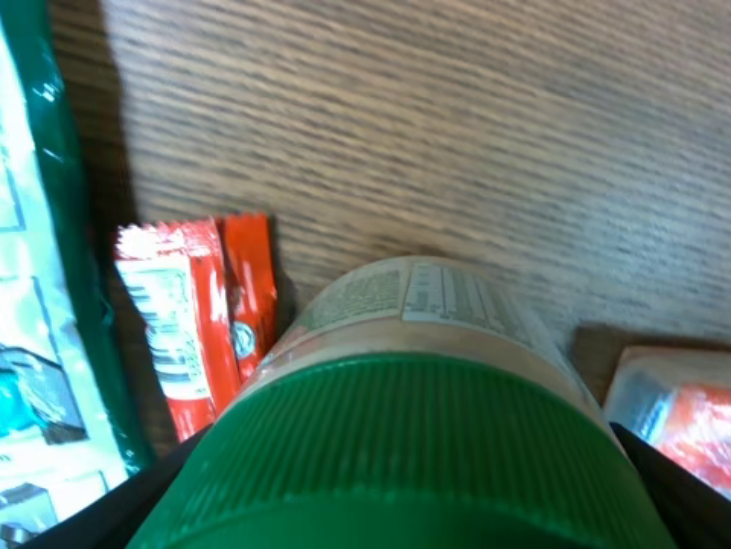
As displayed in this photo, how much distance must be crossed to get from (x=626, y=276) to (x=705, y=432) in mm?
44

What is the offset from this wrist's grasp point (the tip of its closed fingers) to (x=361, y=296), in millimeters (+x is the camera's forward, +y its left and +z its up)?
(2, 9, 30)

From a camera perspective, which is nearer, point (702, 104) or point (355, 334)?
point (355, 334)

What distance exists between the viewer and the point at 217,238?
0.361ft

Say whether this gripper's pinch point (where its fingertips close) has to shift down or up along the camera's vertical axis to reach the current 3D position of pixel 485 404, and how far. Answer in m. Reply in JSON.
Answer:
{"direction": "up", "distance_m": 0.018}

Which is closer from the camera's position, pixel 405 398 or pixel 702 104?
pixel 405 398

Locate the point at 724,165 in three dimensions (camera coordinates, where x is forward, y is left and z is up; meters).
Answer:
(0.122, -0.095, 0.029)

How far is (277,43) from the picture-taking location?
108 millimetres

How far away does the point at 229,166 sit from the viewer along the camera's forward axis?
11.5 cm

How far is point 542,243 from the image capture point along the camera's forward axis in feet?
0.412

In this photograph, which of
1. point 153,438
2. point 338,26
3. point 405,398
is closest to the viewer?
point 405,398

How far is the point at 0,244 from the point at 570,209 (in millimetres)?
125

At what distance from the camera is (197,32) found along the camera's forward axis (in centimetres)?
10.6

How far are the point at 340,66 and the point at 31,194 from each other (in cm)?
6.6

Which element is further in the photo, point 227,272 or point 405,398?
point 227,272

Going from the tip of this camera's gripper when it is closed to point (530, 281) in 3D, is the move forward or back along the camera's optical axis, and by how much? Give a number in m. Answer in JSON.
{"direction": "forward", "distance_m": 0.034}

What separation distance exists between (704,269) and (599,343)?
3.6 cm

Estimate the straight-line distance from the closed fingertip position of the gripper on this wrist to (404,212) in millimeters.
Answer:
56

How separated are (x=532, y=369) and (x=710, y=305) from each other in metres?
0.099

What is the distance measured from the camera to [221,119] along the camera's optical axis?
0.112 m

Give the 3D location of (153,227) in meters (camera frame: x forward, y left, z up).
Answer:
(0.112, 0.046, 0.010)

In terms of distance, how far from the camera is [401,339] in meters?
0.072

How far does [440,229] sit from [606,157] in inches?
1.81

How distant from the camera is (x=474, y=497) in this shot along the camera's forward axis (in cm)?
4.9

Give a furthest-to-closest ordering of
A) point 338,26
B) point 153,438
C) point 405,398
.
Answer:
point 153,438 → point 338,26 → point 405,398

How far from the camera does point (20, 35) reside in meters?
0.094

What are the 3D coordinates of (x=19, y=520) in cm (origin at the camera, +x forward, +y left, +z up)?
(12.3, 8.1, -5.8)
